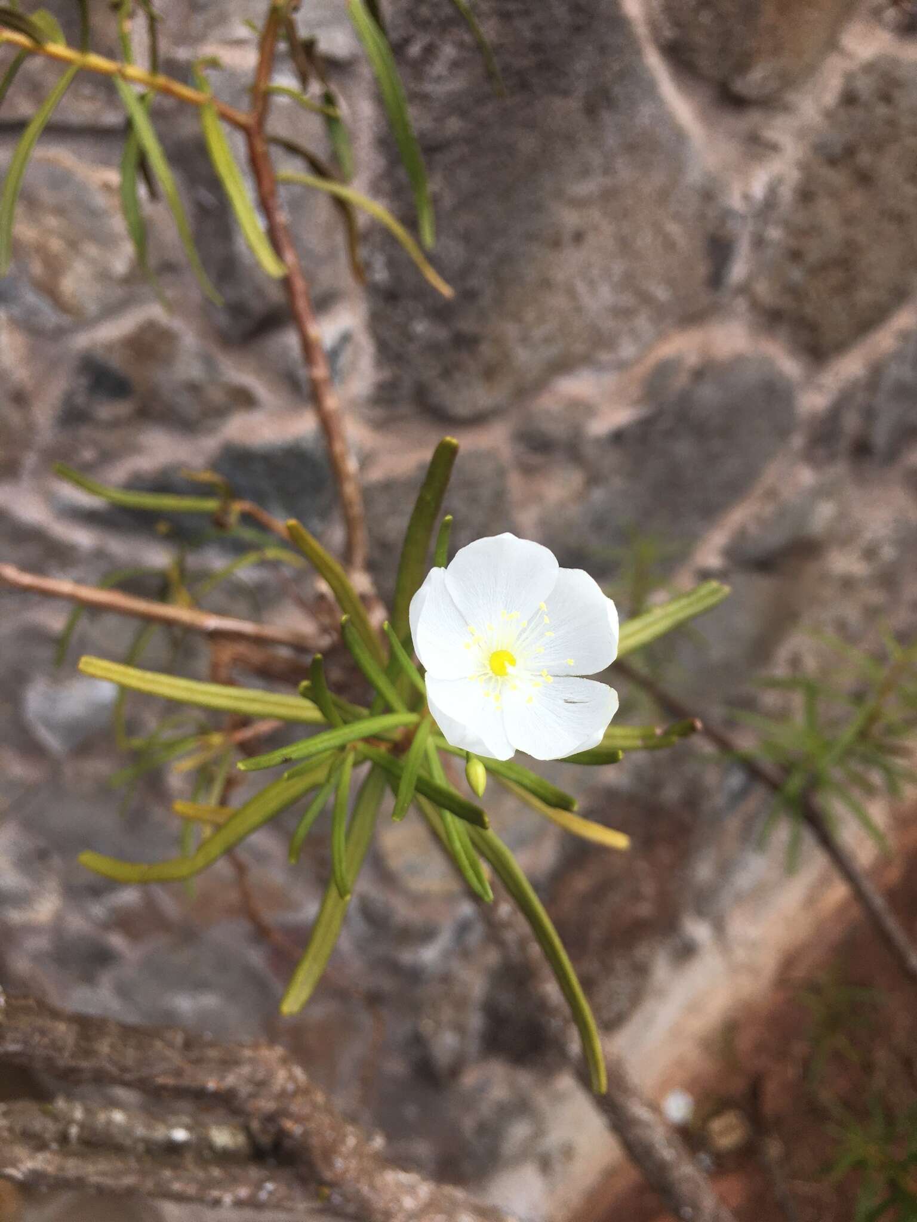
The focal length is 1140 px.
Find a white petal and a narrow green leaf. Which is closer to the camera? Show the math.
White petal: at (559, 718), depth ≈ 17.7 cm
Narrow green leaf: at (549, 950), depth ≈ 21.3 cm
Comparison: 17.7 < 21.3
Answer: white petal
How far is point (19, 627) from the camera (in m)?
0.340
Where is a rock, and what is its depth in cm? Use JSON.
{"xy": [675, 463], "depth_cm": 40.3}
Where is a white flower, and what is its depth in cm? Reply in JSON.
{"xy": [516, 651], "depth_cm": 17.9}
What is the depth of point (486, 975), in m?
0.446
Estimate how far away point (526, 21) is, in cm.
27.8
